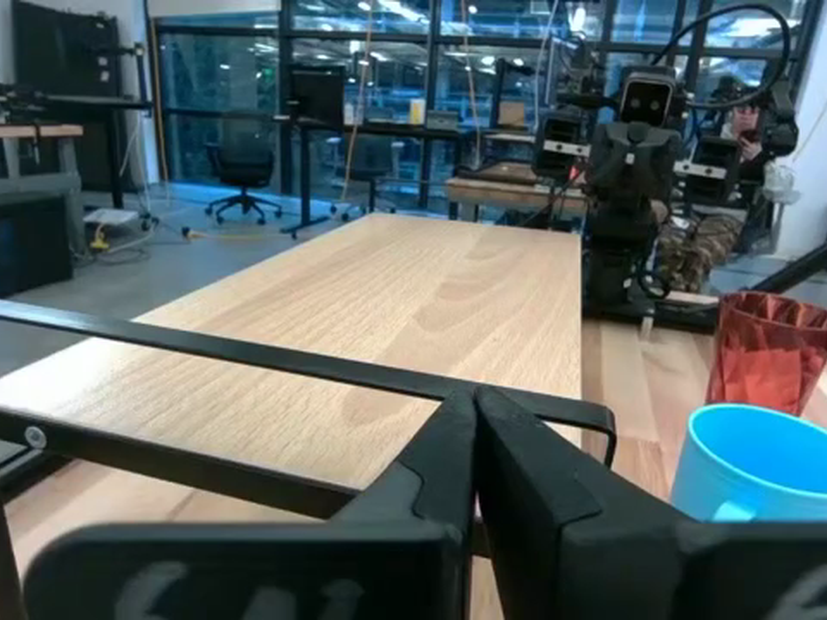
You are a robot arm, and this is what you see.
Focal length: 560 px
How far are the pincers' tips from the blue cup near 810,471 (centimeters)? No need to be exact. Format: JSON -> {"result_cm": 30}
